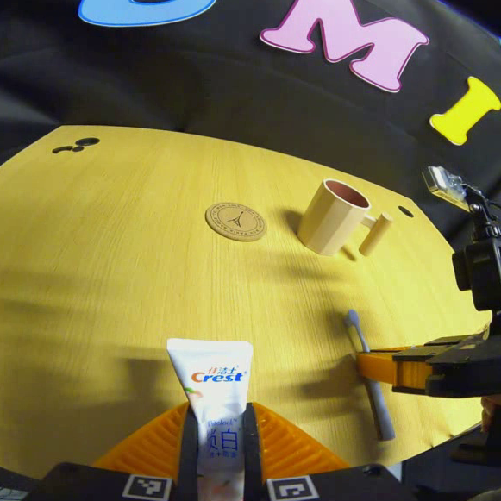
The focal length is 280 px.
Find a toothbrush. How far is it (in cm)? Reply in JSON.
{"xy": [380, 413], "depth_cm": 23.6}
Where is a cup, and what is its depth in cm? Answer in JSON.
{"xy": [334, 217], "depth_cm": 34.3}
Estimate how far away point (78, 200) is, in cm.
33.8
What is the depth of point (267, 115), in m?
0.53
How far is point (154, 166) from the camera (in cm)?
44.7
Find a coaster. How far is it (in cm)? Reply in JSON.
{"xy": [234, 222], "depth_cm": 38.4}
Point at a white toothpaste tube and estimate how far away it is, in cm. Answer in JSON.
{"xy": [216, 391], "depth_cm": 11.7}
